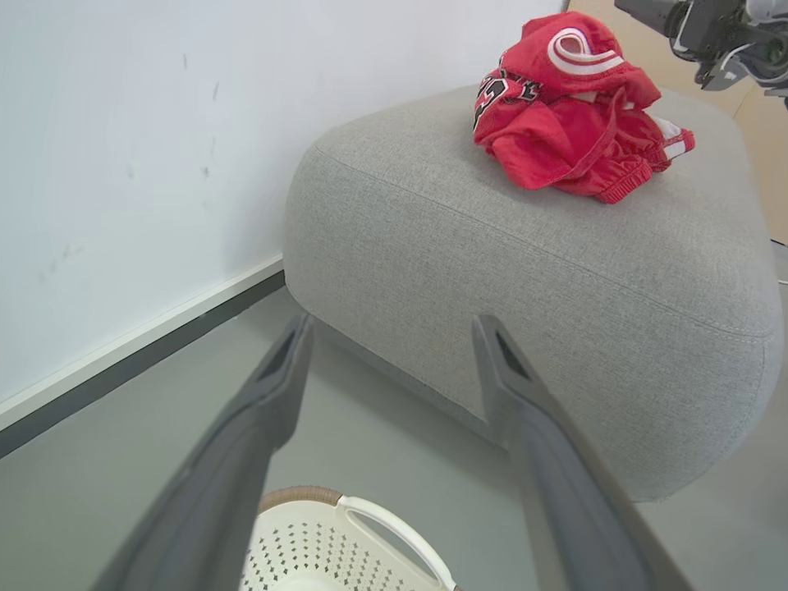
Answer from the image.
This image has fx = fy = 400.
Question: If you ran np.fliplr on the photo, which side would the red clothing appear on, right or left?
Answer: left

Question: Does the left side of the frame lie nearer to the red clothing than the right side does?
Answer: no

